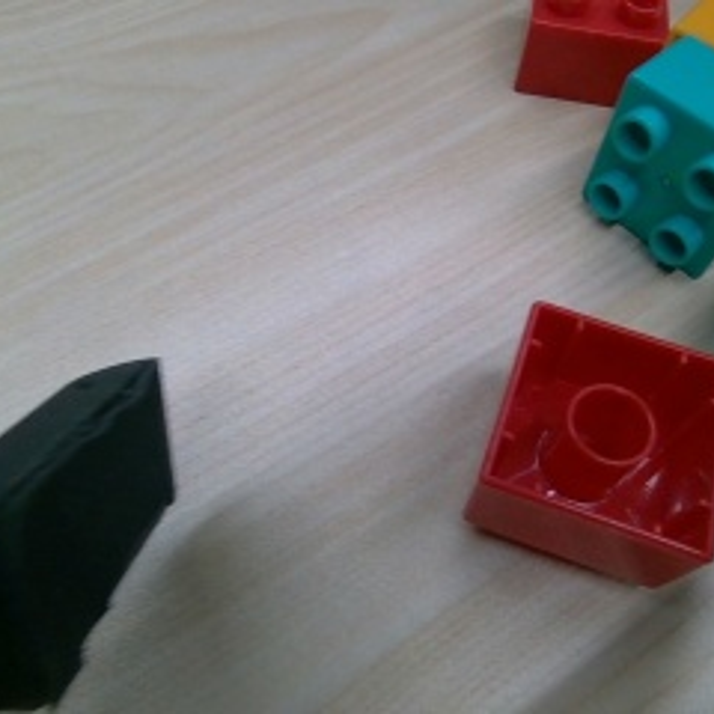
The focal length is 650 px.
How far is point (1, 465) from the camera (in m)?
0.062
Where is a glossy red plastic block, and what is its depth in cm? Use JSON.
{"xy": [596, 492], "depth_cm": 9.8}
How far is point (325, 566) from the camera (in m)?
0.103
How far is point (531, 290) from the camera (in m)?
0.132
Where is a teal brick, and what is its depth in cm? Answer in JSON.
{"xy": [709, 129], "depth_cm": 11.3}
